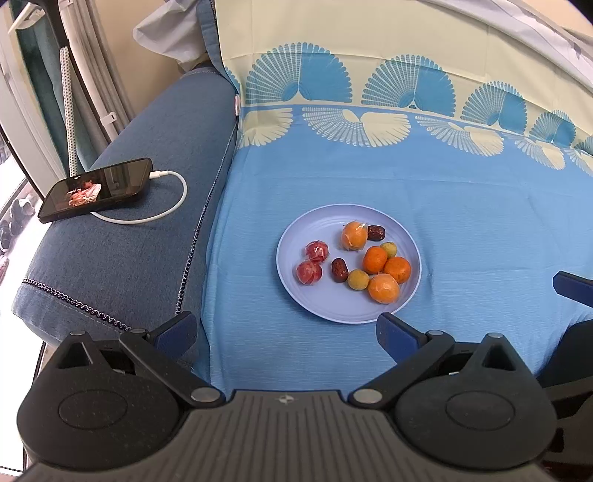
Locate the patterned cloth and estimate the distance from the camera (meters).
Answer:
(408,93), 0.578 meters

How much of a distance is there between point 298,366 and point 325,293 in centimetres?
10.0

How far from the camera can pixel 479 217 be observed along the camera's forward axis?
0.407 meters

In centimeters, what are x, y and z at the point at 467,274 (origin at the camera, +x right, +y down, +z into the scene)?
(26.3, 4.0, 34.2)

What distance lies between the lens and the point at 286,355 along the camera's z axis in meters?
0.302

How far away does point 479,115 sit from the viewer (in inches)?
22.84

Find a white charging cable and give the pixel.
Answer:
(185, 191)

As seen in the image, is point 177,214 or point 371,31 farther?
point 371,31

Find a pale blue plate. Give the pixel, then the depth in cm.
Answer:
(326, 308), 33.4 cm

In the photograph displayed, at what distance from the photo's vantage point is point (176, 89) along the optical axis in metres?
0.498

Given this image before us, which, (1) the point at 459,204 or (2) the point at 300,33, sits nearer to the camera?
(1) the point at 459,204

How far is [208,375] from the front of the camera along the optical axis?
277 millimetres

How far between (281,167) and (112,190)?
339 mm

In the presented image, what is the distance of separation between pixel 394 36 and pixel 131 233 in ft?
2.247

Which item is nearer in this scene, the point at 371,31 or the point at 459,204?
the point at 459,204

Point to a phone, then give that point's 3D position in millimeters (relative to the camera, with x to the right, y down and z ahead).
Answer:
[97,189], at (-223, -68, 262)

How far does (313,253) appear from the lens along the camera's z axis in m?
0.360

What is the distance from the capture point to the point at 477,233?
1.267 feet

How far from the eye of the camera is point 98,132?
0.635 m

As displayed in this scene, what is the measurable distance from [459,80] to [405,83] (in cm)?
16.5

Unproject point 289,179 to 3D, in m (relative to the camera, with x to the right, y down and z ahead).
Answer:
(0.002, -0.127, 0.503)
